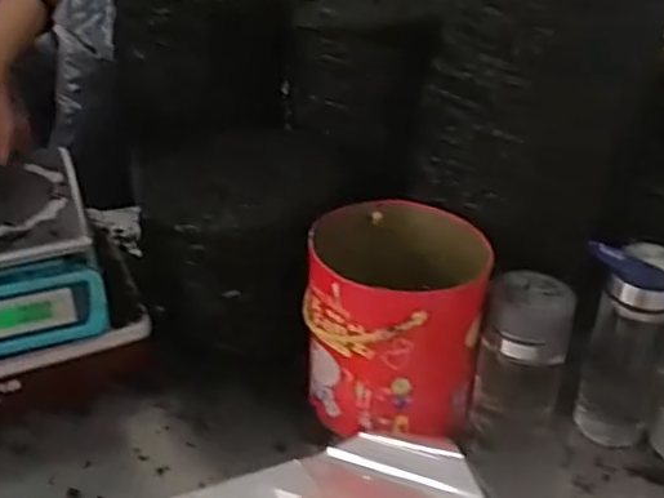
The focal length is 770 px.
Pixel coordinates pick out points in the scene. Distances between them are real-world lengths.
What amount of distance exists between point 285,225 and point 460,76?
0.746 feet

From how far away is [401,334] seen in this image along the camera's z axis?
2.205 ft

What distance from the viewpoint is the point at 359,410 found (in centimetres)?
74.0

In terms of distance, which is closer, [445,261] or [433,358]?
[433,358]

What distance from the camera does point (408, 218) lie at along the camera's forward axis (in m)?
0.79

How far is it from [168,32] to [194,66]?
0.153 feet

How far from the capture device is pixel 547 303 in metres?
0.70

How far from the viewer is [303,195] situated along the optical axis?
2.640ft

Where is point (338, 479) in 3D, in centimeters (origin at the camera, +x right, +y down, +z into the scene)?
(0.7, 25.0, 84.2)

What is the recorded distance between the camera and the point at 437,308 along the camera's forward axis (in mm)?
664

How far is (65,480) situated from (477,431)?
1.314ft

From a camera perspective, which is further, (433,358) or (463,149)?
(463,149)

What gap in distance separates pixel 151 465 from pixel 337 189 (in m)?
0.34

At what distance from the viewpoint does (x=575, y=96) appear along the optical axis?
0.73 metres

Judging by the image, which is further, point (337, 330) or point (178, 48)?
point (178, 48)

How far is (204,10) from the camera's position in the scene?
0.85m

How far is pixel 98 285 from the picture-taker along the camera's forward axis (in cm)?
75.8

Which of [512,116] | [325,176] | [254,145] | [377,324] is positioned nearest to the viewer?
[377,324]

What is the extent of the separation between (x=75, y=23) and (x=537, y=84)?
4.299 feet

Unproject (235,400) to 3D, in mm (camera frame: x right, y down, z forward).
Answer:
(-99, 155, 787)

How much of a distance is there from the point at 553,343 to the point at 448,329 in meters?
0.10

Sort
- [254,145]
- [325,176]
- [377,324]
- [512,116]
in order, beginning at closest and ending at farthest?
1. [377,324]
2. [512,116]
3. [325,176]
4. [254,145]

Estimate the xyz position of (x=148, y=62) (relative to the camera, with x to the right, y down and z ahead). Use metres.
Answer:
(-0.216, -0.219, 0.906)
